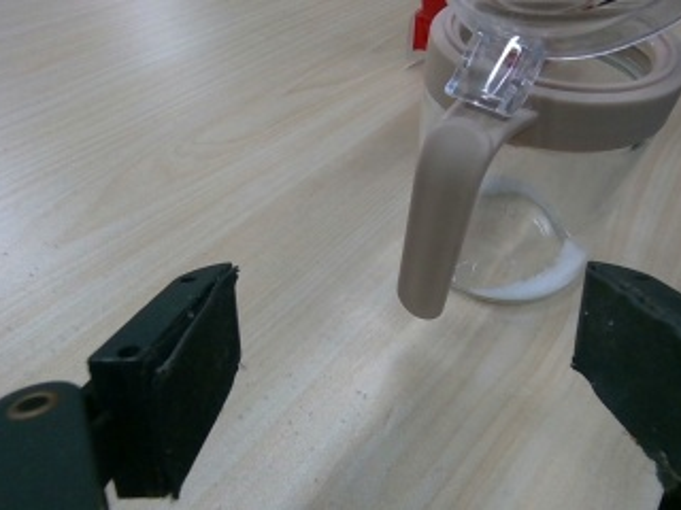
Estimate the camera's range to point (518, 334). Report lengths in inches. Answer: 7.0 inches.
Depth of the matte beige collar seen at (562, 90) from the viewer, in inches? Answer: 4.7 inches.
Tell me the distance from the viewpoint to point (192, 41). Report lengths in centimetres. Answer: 35.2 centimetres.
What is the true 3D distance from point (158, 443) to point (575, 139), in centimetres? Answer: 12.2 centimetres.
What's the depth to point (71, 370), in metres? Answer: 0.172 metres.
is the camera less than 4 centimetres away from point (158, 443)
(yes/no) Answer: No.
